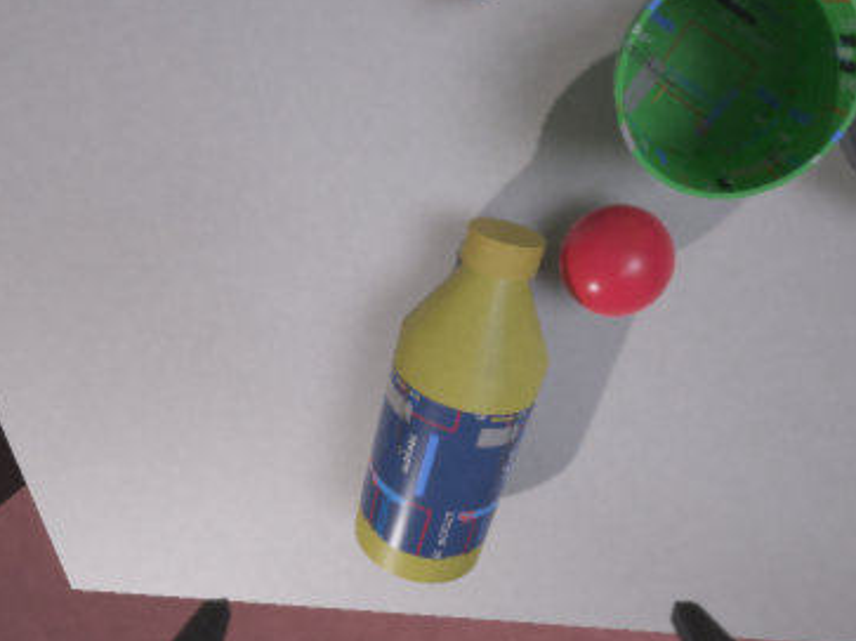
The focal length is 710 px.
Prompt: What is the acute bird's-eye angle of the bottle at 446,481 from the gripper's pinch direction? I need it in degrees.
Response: 78

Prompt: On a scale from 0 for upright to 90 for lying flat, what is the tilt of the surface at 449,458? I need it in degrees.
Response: 82

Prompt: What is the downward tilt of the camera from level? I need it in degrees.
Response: 65

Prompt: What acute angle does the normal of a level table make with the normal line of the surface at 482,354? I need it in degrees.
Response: 32

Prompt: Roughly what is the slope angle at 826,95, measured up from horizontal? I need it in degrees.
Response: 90

